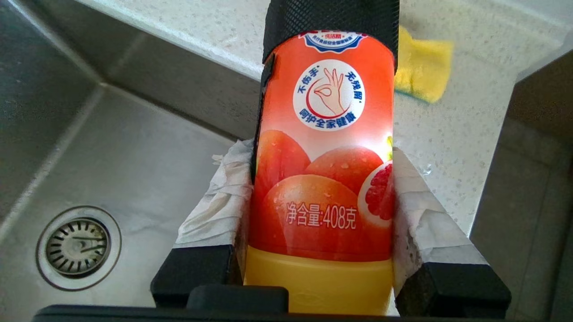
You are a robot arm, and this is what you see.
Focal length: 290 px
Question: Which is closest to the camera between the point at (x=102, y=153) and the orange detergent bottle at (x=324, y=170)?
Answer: The nearer one is the orange detergent bottle at (x=324, y=170).

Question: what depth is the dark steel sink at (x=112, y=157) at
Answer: Close to 440mm.

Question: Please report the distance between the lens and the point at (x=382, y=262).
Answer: I'd estimate 99mm.

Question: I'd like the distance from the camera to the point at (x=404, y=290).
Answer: 94mm from the camera.

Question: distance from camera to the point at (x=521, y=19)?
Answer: Around 236mm.

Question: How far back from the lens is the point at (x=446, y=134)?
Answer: Its depth is about 261mm.

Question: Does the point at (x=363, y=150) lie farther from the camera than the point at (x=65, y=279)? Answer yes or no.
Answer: no

